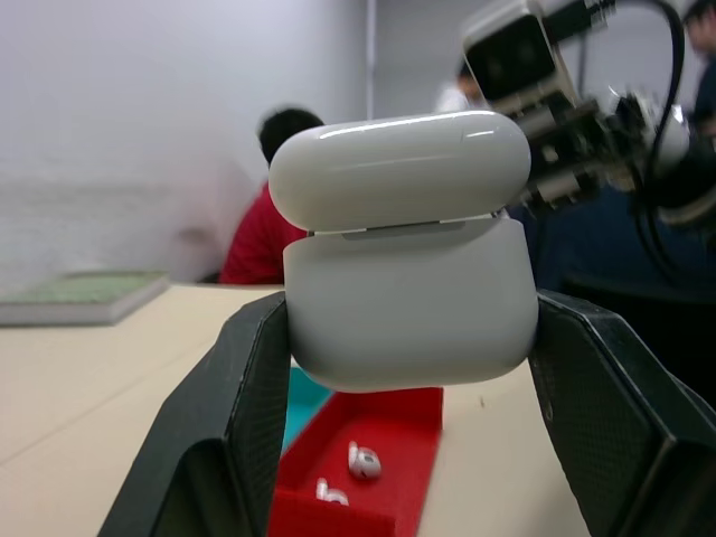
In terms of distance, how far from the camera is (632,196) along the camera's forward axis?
1.045ft

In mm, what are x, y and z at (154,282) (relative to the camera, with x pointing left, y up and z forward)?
(379, -19, 834)

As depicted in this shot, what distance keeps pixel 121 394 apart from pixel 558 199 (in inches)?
17.09

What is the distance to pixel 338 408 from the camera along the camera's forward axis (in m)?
0.354

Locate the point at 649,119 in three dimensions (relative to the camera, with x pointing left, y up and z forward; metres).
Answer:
(-0.175, 0.092, 0.257)

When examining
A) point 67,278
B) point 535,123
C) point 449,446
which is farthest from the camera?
point 67,278

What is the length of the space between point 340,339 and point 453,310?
0.075ft

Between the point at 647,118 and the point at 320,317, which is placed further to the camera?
the point at 647,118

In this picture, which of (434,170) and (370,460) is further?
(370,460)

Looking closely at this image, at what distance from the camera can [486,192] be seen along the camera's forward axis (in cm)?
8.4

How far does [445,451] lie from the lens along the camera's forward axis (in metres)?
0.347

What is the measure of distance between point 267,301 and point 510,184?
5.5 cm

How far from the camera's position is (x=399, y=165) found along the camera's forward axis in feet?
0.269

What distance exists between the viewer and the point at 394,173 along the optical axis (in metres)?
0.082

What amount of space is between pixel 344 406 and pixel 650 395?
12.62 inches

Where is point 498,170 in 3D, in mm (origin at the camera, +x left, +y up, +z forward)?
(-27, 19, 82)

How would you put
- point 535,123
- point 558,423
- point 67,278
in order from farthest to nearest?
point 67,278
point 535,123
point 558,423

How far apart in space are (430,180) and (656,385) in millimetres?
49

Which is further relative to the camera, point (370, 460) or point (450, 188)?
point (370, 460)

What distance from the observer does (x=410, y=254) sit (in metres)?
0.089

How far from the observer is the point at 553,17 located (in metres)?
0.226

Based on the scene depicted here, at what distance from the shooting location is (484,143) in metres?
0.081

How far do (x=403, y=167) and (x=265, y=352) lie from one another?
0.042 m
